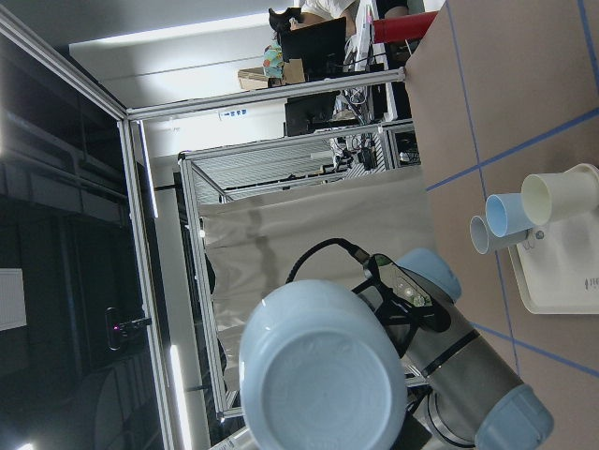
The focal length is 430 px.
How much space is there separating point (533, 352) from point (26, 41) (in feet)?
3.917

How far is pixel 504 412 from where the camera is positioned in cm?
45.8

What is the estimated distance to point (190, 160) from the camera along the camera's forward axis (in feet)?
6.663

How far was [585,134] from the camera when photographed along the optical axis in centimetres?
63.4

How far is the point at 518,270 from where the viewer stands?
34.50 inches

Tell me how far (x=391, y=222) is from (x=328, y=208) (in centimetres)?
29.1

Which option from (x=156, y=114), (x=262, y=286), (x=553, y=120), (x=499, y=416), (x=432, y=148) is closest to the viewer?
(x=499, y=416)

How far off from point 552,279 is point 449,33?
61.7cm

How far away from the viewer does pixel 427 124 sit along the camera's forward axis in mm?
1278

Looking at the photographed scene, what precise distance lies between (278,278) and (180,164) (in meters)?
0.700

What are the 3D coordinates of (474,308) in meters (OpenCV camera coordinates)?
(0.461, 0.226, 1.150)

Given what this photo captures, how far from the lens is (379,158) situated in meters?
2.115

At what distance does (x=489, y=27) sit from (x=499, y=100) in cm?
14.2

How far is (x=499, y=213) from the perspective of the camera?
0.763 m

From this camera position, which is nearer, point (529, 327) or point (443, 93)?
point (529, 327)

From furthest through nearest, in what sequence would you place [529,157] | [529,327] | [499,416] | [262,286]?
[262,286], [529,327], [529,157], [499,416]

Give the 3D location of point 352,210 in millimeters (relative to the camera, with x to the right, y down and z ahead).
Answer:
(234, -59, 1956)

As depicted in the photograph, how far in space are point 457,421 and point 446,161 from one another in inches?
32.02

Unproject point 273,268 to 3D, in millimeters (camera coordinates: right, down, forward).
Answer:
(-121, 202, 1949)

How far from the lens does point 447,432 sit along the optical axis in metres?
0.526

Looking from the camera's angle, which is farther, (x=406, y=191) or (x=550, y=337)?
(x=406, y=191)

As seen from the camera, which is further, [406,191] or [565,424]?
[406,191]

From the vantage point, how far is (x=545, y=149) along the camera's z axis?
736 mm
